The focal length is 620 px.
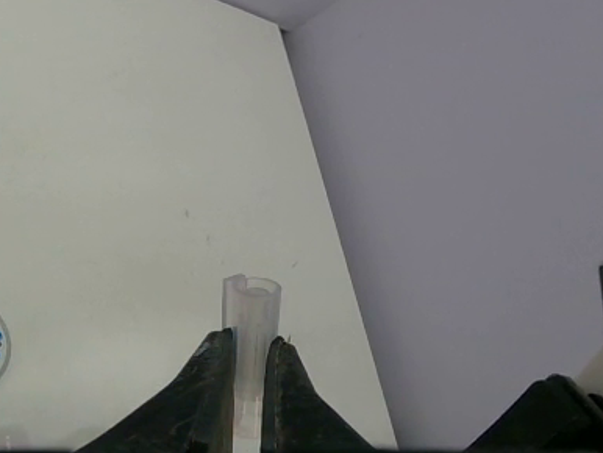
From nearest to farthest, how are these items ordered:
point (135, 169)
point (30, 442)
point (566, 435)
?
point (566, 435), point (30, 442), point (135, 169)

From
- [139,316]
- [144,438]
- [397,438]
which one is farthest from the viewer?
[397,438]

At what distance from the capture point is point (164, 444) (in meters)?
0.079

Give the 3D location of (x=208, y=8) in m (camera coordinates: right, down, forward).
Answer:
(-0.120, -0.278, 0.811)

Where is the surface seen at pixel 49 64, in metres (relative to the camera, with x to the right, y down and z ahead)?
(-0.234, -0.149, 0.573)

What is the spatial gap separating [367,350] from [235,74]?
16.18 inches

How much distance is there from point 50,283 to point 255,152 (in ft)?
1.171

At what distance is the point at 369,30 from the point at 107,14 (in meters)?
0.392

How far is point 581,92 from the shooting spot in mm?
749

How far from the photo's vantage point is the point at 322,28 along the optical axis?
0.945 m

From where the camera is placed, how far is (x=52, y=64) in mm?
574

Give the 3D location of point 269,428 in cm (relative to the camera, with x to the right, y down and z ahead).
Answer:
(-0.5, 2.9, 8.7)

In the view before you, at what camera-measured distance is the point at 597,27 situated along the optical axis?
2.428 feet

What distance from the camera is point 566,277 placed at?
2.486ft

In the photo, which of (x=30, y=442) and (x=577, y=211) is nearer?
(x=30, y=442)

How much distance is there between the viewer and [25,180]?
510mm

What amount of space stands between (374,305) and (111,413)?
1.591 feet

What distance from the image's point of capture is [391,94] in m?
0.884

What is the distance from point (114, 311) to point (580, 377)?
41.4 centimetres

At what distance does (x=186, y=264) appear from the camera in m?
0.627

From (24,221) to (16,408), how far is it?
15.2 cm

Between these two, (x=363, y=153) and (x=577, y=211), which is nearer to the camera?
(x=577, y=211)
